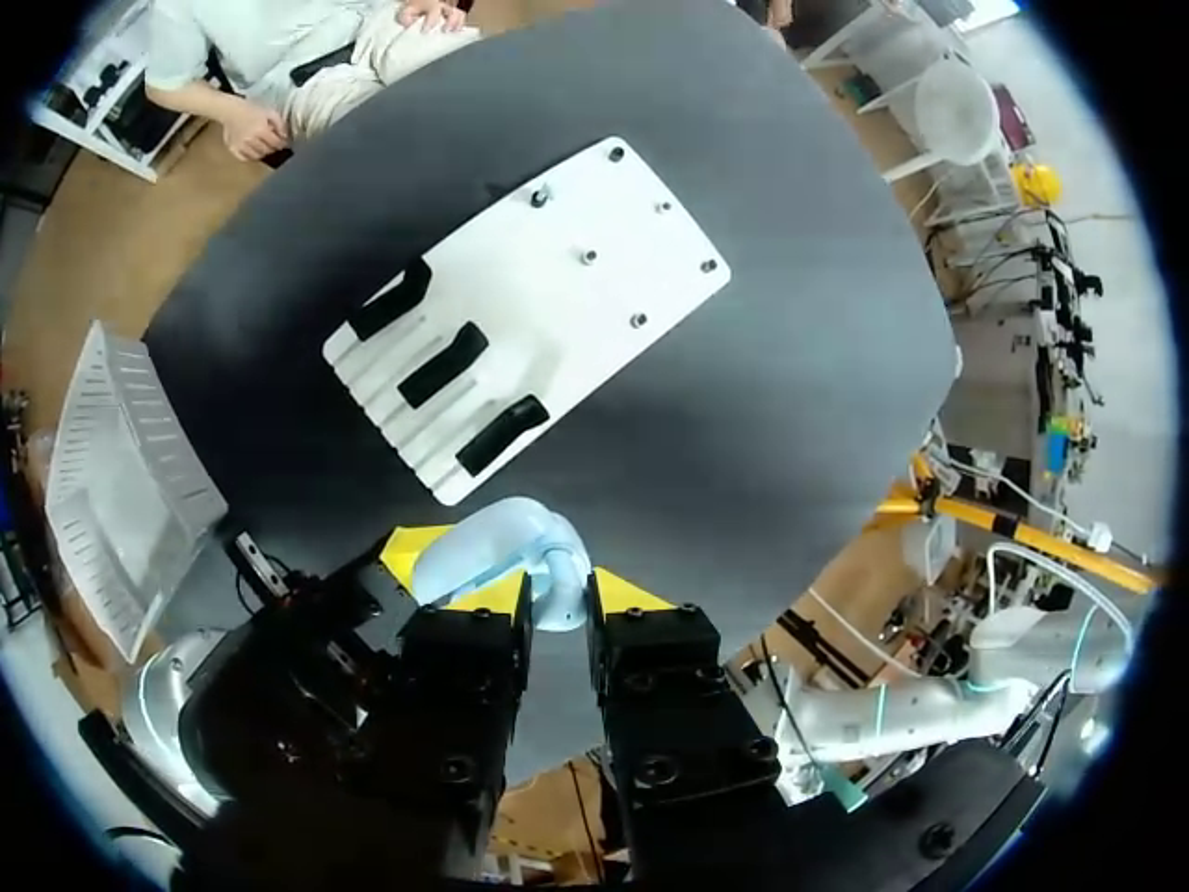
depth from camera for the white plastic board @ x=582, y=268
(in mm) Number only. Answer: 276
